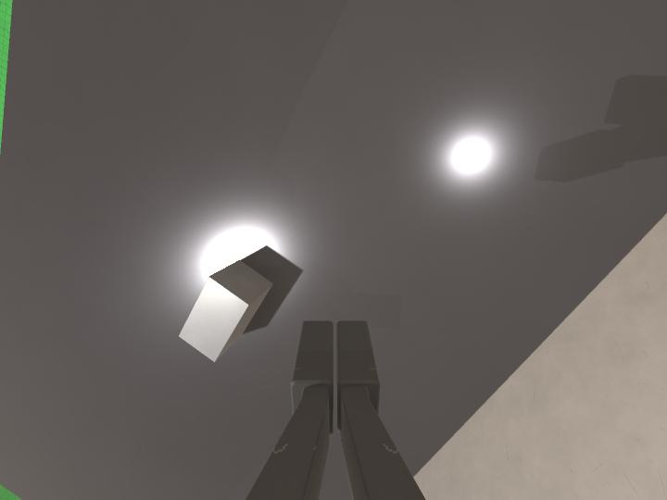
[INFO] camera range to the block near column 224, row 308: 22.0 centimeters
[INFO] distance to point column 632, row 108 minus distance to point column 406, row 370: -7.7 centimeters
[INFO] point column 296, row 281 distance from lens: 24.9 centimeters
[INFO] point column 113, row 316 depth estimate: 30.8 centimeters
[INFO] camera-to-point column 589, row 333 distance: 51.9 centimeters
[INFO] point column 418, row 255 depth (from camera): 22.1 centimeters
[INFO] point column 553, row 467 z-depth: 45.3 centimeters
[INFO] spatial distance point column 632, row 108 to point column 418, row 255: 15.1 centimeters
